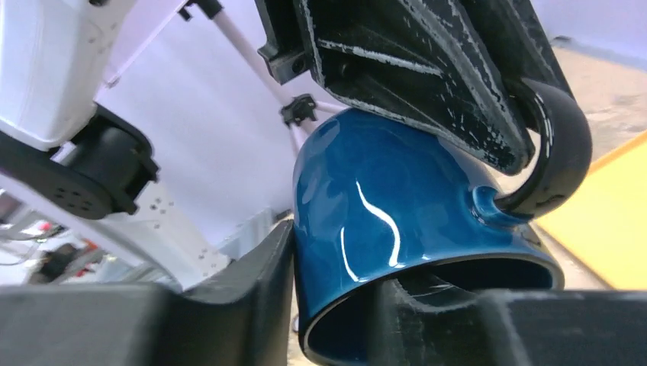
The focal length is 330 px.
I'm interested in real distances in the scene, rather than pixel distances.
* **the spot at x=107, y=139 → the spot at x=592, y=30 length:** 0.798 m
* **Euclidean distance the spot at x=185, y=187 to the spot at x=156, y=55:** 0.288 m
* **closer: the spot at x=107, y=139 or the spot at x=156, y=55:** the spot at x=107, y=139
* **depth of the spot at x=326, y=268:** 0.100 m
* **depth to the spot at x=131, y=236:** 0.379 m
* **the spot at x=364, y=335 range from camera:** 0.123 m
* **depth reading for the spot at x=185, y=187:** 0.750 m
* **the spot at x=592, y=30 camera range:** 0.605 m
